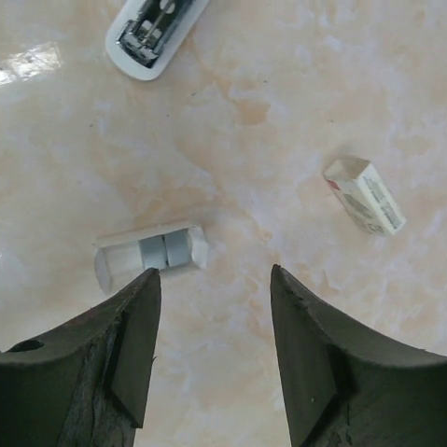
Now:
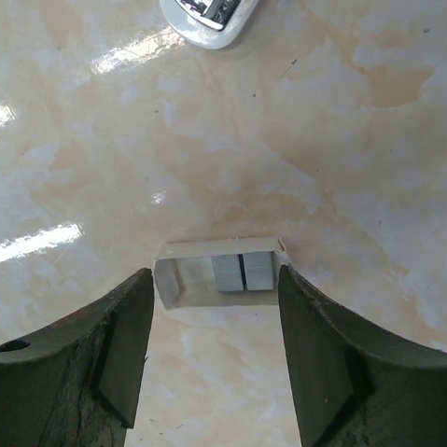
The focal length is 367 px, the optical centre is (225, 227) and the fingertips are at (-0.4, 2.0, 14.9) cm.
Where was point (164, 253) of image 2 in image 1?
[99, 246]
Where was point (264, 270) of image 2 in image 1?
[182, 246]
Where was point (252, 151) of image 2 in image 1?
[167, 156]
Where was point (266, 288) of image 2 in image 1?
[184, 263]
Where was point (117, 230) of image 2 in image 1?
[47, 233]
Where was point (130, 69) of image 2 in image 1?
[68, 91]
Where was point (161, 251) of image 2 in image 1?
[97, 243]
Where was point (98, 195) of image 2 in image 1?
[29, 201]
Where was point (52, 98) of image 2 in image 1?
out of view
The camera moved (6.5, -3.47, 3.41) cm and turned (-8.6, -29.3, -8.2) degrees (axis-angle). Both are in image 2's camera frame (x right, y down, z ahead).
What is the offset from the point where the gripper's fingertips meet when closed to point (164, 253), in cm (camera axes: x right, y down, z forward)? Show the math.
In image 1: (99, 246)
Lens distortion: small
Corrected for the turn = (99, 246) rotated by (8.6, 29.3, 8.2) degrees = (294, 186)
Shift in x = 294 - 164 = 130 px
Pixels from centre = 294 - 225 = 69 px
Depth = (focal length · move right - pixels from centre · move ahead) / shift = (367 · 6.5 - 69 · 3.41) / 130 = (2385.5 - 235.29) / 130 = 2150.21 / 130 = 16.5 cm
Right of the camera = (x - centre x) · depth / focal length = (164 - 225) · 16.5 / 367 = -2.7 cm
Down from the camera = (y - centre y) · depth / focal length = (253 - 227) · 16.5 / 367 = 1.2 cm
From the fingertips = (right, down, depth) - fingertips = (-2.7, 1.2, 16.5) - (-0.4, 2.0, 14.9) = (-2.3, -0.8, 1.6) cm
Would closing now pinch that exact spot? no
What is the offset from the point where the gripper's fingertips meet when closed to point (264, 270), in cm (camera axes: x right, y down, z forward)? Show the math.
In image 1: (182, 246)
Lens distortion: small
Corrected for the turn = (182, 246) rotated by (8.6, 29.3, 8.2) degrees = (380, 197)
Shift in x = 380 - 264 = 116 px
Pixels from centre = 380 - 225 = 155 px
Depth = (focal length · move right - pixels from centre · move ahead) / shift = (367 · 6.5 - 155 · 3.41) / 116 = (2385.5 - 528.55) / 116 = 1856.95 / 116 = 16.0 cm
Right of the camera = (x - centre x) · depth / focal length = (264 - 225) · 16.0 / 367 = 1.7 cm
Down from the camera = (y - centre y) · depth / focal length = (270 - 227) · 16.0 / 367 = 1.9 cm
From the fingertips = (right, down, depth) - fingertips = (1.7, 1.9, 16.0) - (-0.4, 2.0, 14.9) = (2.1, -0.1, 1.1) cm
Would closing now pinch that exact spot? maybe
